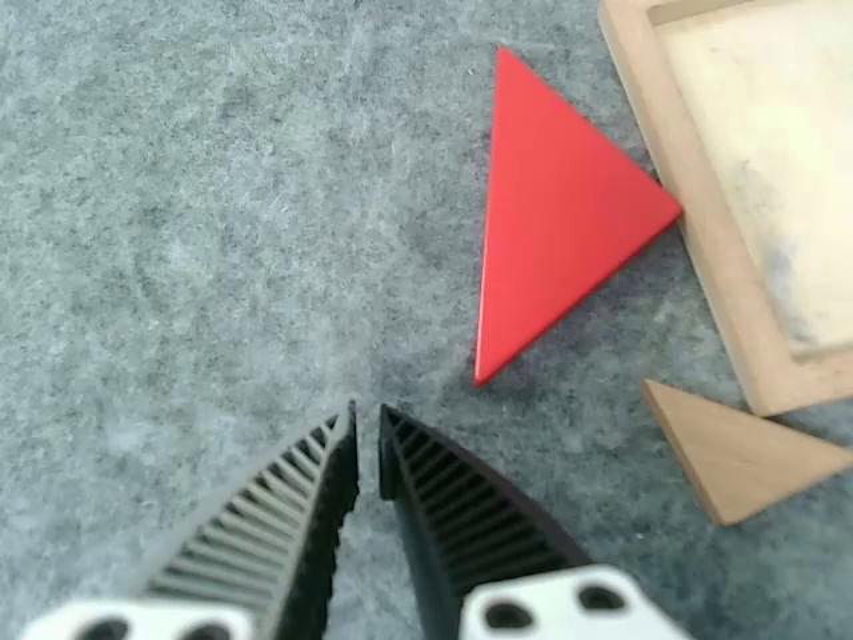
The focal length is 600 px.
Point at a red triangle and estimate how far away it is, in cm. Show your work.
Position in the image: (553, 206)
Opposite edges: (485, 216), (664, 229)
Span in pixels = sqrt((664 - 485)^2 + (229 - 216)^2) = 179 px
Actual span: about 4.3 cm
Depth = focal length * actual span / span in pixels = 600 * 4.3 / 179 = 14.4 cm
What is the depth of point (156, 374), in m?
0.159
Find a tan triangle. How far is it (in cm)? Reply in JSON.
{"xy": [736, 455], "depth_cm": 13.3}
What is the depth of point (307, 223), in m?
0.167
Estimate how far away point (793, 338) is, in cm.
14.1
